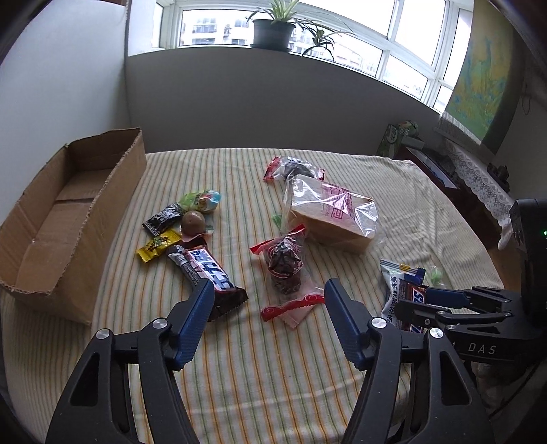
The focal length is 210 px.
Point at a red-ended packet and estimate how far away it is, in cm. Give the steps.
Pixel: (289, 284)
Opposite edges: (273, 238), (298, 324)
Span in the image = sqrt((298 - 273)^2 + (324 - 238)^2) = 90 px
True span ≈ 7.6 cm
Distance = focal length * true span / span in the image = 210 * 7.6 / 90 = 17.7 cm
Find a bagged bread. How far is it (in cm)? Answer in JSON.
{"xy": [338, 218], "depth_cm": 20.3}
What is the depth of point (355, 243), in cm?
20.9
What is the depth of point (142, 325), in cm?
13.5
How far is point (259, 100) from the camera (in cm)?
65.0
